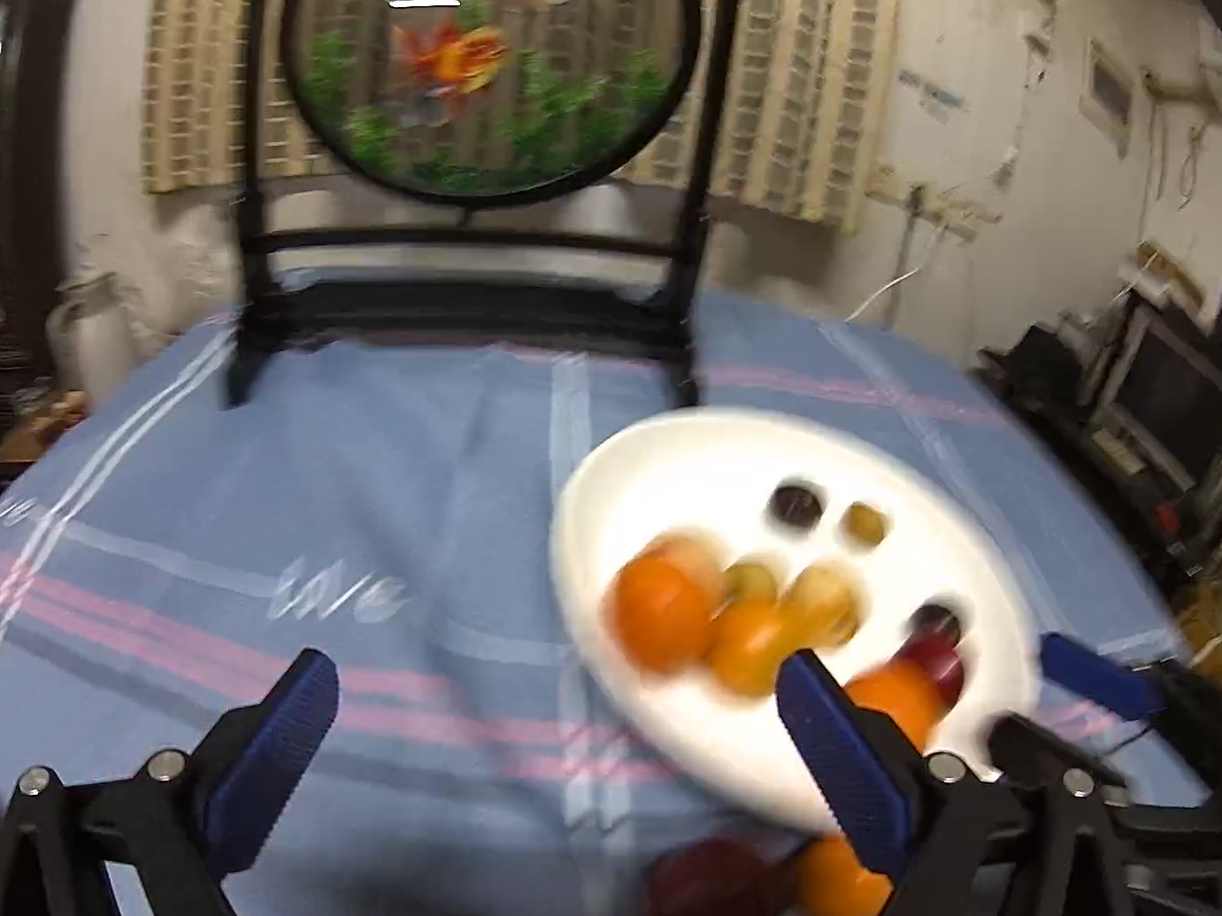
Input: What's the orange fruit seen at <660, 612>'s width? I need it in m. No need to be exact.
Output: 0.04
Input: The plate seen at <704, 468> and the orange fruit seen at <660, 612>: distance? I need it in m. No need to be exact.
Output: 0.14
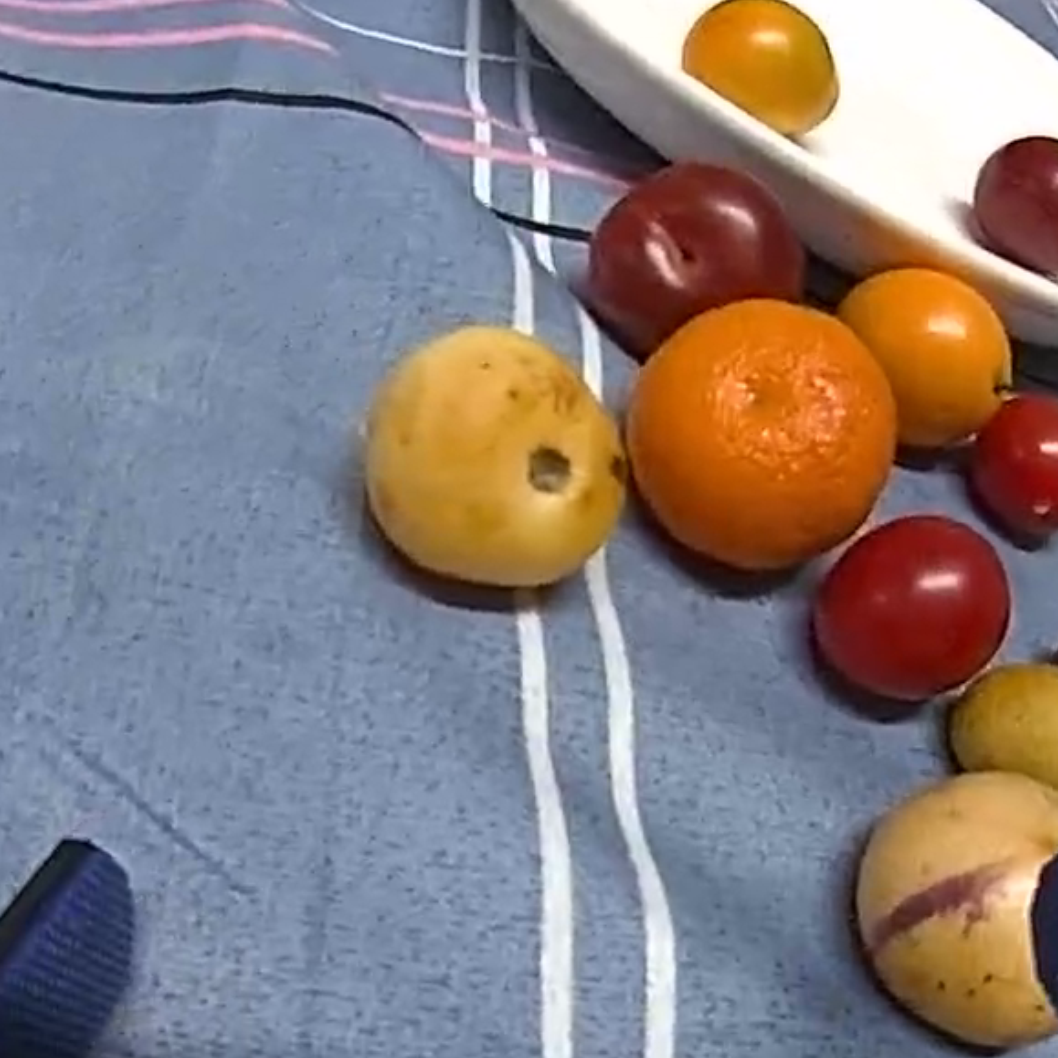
Input: The orange fruit seen at <755, 419> and the pale speckled fruit seen at <958, 856>: distance? I need it in m. No need to be exact.
Output: 0.07
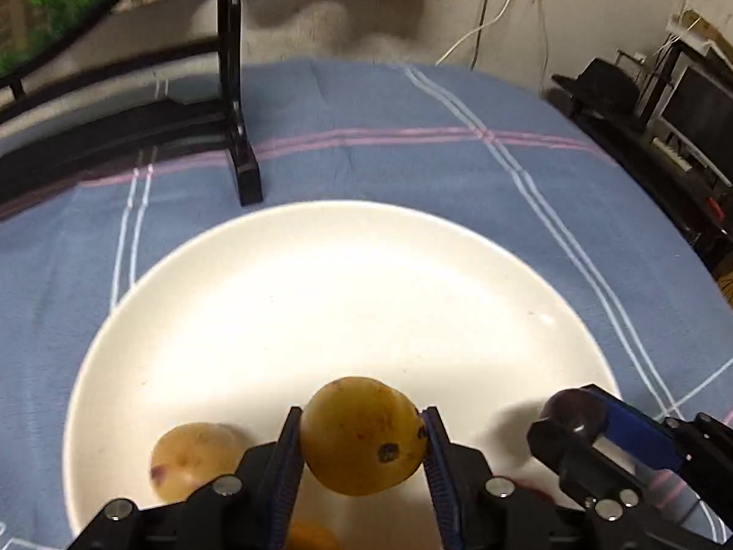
Input: The pale yellow fruit seen at <191, 454> and the yellow-brown fruit seen at <363, 435>: distance? I need it in m. No need to be exact.
Output: 0.07
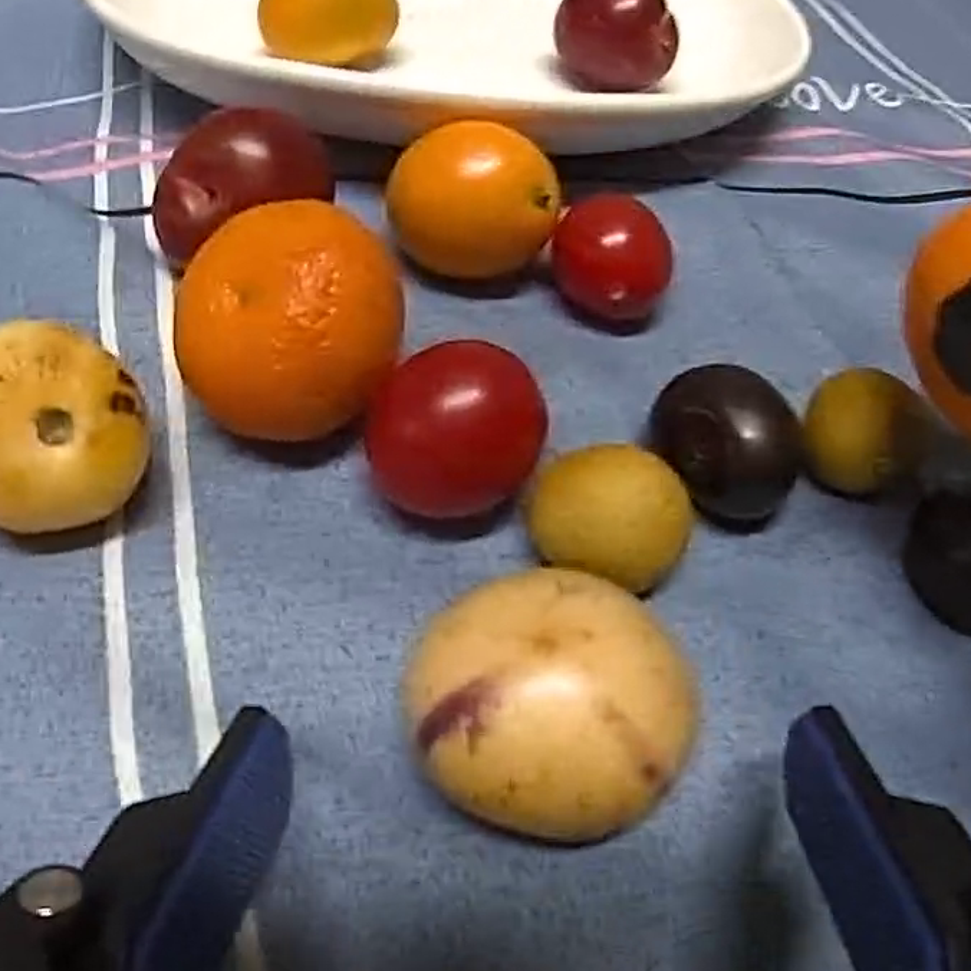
Input: The pale speckled fruit seen at <546, 701> and the orange fruit seen at <290, 305>: distance? I need it in m. No need to be exact.
Output: 0.08
